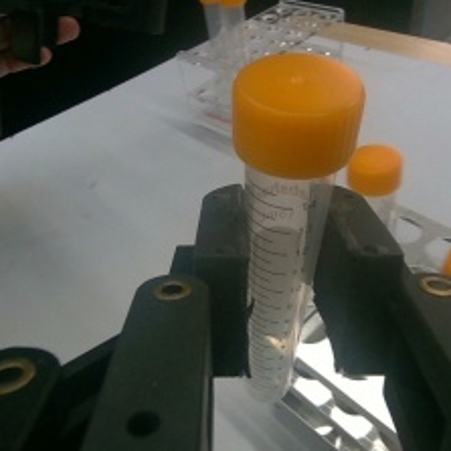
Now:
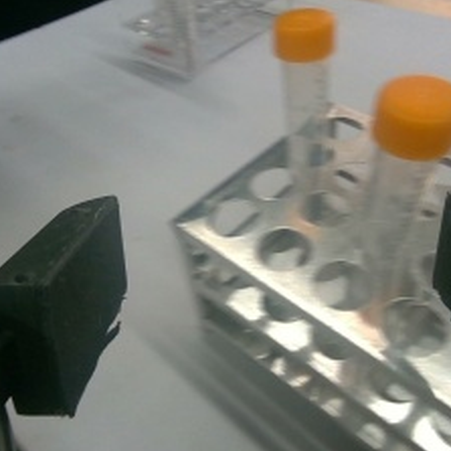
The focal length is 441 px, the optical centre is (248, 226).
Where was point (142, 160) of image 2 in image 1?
hidden
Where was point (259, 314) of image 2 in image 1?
[327, 405]
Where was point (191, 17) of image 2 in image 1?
hidden
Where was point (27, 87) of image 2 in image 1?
[100, 152]
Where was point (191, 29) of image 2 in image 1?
hidden
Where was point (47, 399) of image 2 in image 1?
on the gripper
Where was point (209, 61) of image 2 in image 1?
hidden
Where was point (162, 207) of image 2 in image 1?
hidden
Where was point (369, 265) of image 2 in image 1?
hidden
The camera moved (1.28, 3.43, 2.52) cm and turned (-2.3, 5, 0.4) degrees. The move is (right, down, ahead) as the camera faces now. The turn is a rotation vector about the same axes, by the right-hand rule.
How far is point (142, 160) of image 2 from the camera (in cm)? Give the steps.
In image 1: hidden, so can't triangulate
Depth ~ 30.5 cm
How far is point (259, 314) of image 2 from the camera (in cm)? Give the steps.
In image 1: (327, 405)
Lens distortion: small
Without the rotation = (327, 405) rotated by (2.3, -5, -0.4) degrees = (288, 382)
Parallax in y = 382 - 314 = 68 px
Pixels from centre = 382 - 226 = 156 px
Depth = (focal length * move down - pixels from centre * move ahead) / parallax = (441 * 3.43 - 156 * 2.52) / 68 = (1512.63 - 393.12) / 68 = 1119.51 / 68 = 16.5 cm
